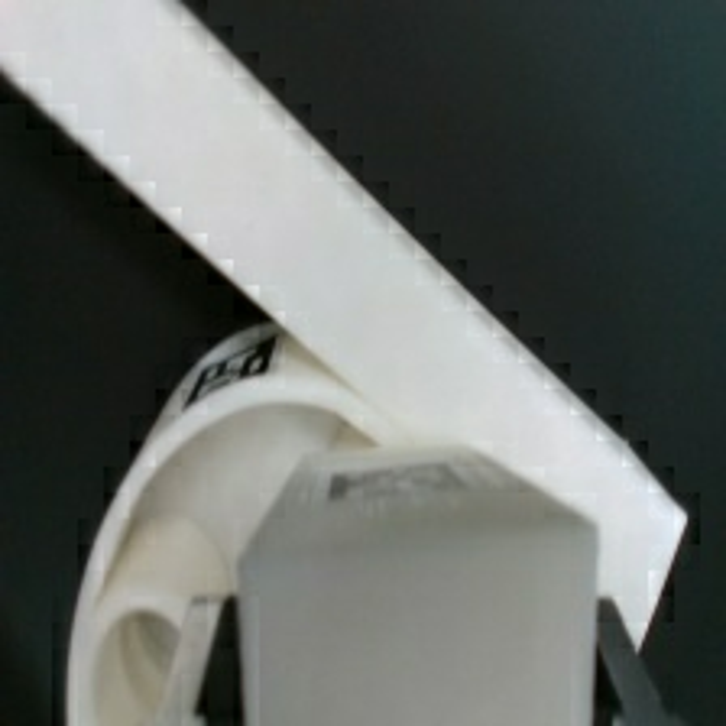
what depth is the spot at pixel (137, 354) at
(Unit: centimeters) Approximately 13.6 cm.
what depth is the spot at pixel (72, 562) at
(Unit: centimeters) Approximately 14.4 cm.
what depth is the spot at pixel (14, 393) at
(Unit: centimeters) Approximately 13.5 cm.
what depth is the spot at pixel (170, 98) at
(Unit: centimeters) Approximately 9.8 cm.
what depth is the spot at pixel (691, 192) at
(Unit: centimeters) Approximately 13.9 cm.
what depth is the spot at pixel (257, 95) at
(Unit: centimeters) Approximately 10.0 cm.
